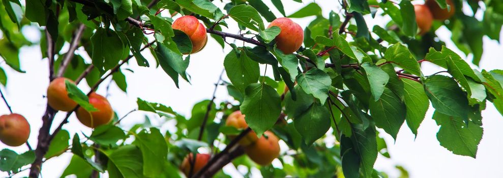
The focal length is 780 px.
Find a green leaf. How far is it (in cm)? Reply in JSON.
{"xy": [414, 104], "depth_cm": 106.1}
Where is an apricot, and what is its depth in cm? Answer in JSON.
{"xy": [192, 31], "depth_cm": 101.2}
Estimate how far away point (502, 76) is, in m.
1.040
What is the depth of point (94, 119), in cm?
135.2
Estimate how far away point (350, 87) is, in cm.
105.0
